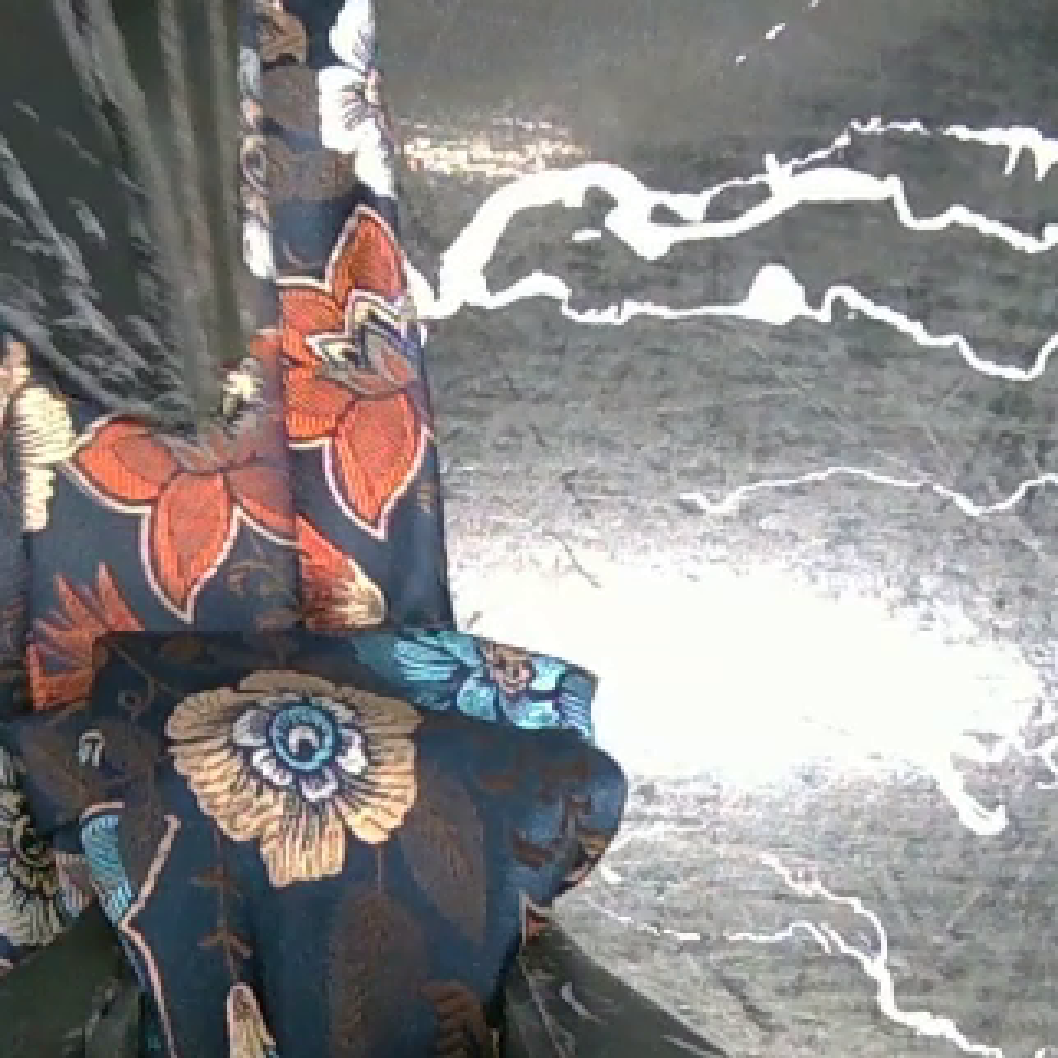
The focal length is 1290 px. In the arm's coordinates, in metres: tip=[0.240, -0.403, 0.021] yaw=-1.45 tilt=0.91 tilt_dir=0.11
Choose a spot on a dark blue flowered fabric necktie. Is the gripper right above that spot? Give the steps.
Dark blue flowered fabric necktie: pixel (290, 777)
Spot straight below the gripper: (343, 887)
Error right in the picture ~ -0.005 m
Error up in the picture ~ 0.013 m
Picture right, in the arm's axes = (cos(yaw), sin(yaw)) = (cos(-1.45), sin(-1.45)) = (0.121, -0.993)
Picture up, in the arm's axes = (-sin(yaw), cos(yaw)) = (0.993, 0.121)
Move = error right * picture right + error up * picture up = -0.005 * (0.121, -0.993) + 0.013 * (0.993, 0.121) = (0.012, 0.007) m
Target = tip + move = (0.240, -0.403) + (0.012, 0.007) = (0.252, -0.396) m
Distance to move = sqrt(0.012**2 + 0.007**2) = 0.014 m
Lined up (within 0.02 m)? 0.014 < 0.02, so yes
